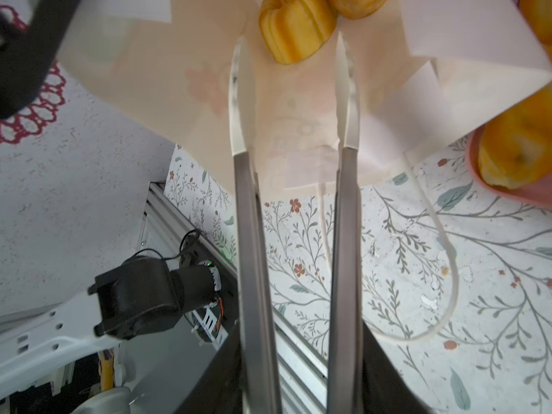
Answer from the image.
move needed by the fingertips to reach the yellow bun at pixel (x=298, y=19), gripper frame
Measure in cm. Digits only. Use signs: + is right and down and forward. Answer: (0.0, -12.2, 18.3)
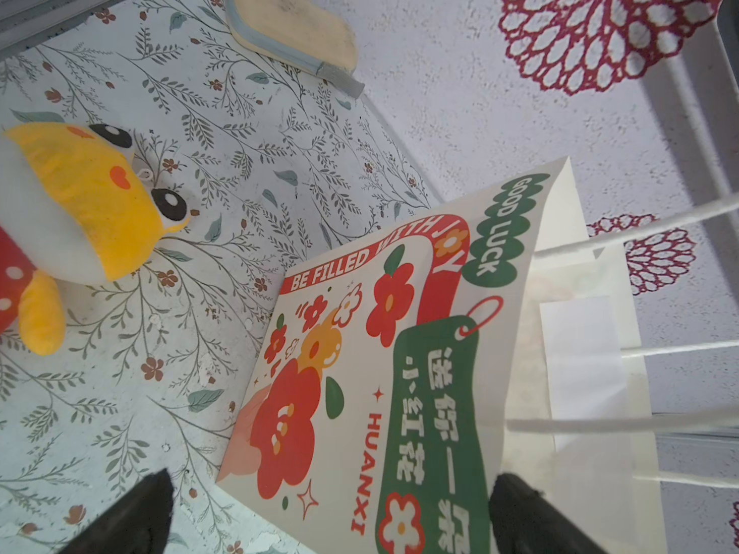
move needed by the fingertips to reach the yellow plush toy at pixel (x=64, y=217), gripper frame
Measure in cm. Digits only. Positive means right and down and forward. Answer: (-16.0, -3.7, 14.7)
